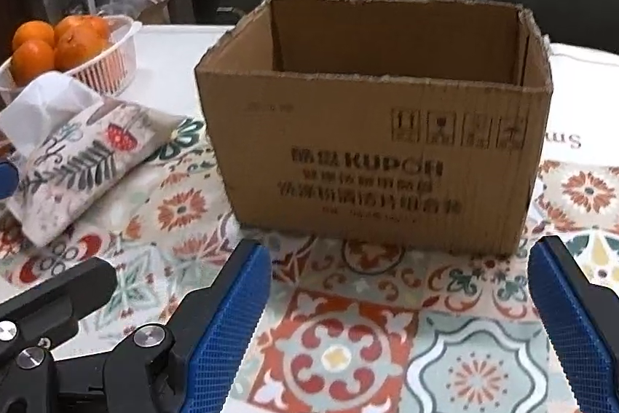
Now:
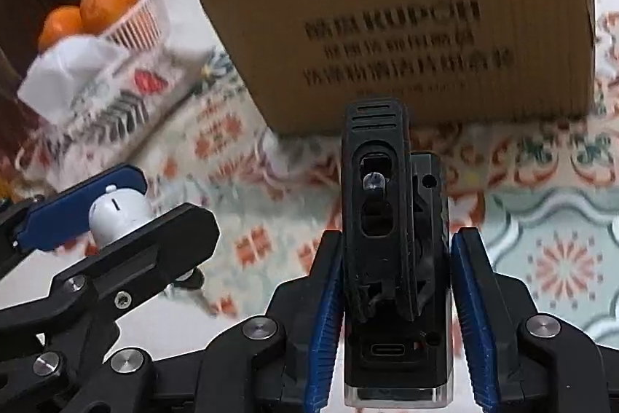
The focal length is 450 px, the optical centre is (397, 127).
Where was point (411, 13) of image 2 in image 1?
[386, 161]
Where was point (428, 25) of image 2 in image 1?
[397, 172]
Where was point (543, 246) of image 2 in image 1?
[462, 361]
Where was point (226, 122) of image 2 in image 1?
[191, 197]
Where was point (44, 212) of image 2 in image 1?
moved
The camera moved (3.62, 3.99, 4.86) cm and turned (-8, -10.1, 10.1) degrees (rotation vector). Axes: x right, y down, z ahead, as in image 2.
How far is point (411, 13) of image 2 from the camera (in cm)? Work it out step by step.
In image 1: (386, 161)
Lens distortion: small
With the camera's turn undone = (386, 161) rotated by (8, 10.1, -10.1) degrees = (466, 93)
Parallax in y = 93 − 13 = 80 px
Pixels from centre = 93 − 127 = -34 px
Depth = (focal length × move down − pixels from centre × move ahead) / parallax = (450 × 3.99 − (-34) × 4.86) / 80 = (1795.5 − (-165.24)) / 80 = 1960.74 / 80 = 24.5 cm
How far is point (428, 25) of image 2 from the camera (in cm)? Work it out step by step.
In image 1: (397, 172)
Lens distortion: small
With the camera's turn undone = (397, 172) rotated by (8, 10.1, -10.1) degrees = (479, 102)
Parallax in y = 102 − 25 = 77 px
Pixels from centre = 102 − 127 = -25 px
Depth = (focal length × move down − pixels from centre × move ahead) / parallax = (450 × 3.99 − (-25) × 4.86) / 77 = (1795.5 − (-121.5)) / 77 = 1917 / 77 = 24.9 cm
